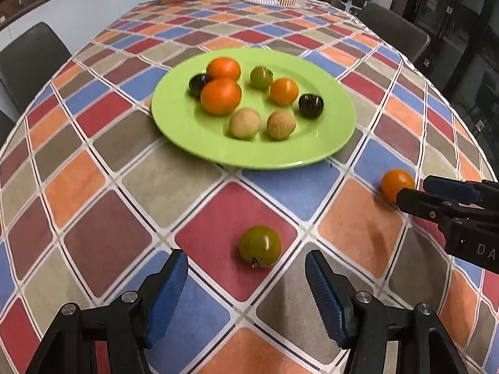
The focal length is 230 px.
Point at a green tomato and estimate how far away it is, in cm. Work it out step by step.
Pixel: (260, 245)
Edge pixels: (238, 246), (282, 246)
Apparent span = 282 - 238 = 44 px
Physical span ≈ 2.7 cm
Distance = focal length × physical span / apparent span = 230 × 2.7 / 44 = 14.1 cm
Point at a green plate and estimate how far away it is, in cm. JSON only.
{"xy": [184, 119], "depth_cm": 19.8}
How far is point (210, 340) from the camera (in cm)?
12.1
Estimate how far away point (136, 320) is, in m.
0.066
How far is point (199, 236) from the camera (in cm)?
15.6
